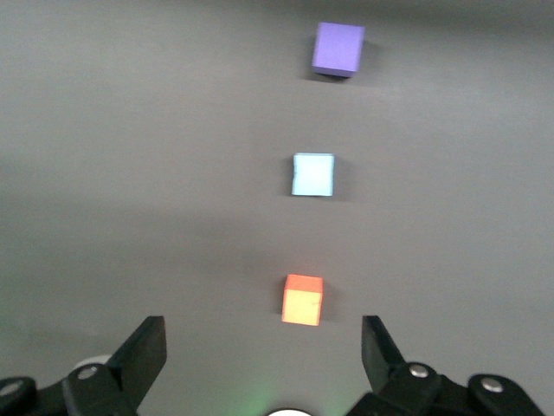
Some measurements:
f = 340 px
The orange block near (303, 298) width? I'd estimate 6.3 centimetres.
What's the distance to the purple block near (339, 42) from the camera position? It's roughly 47.1 centimetres from the lens.
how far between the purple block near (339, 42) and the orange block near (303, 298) 39.9 centimetres or so.
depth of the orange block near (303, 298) It's 56.4 centimetres away.
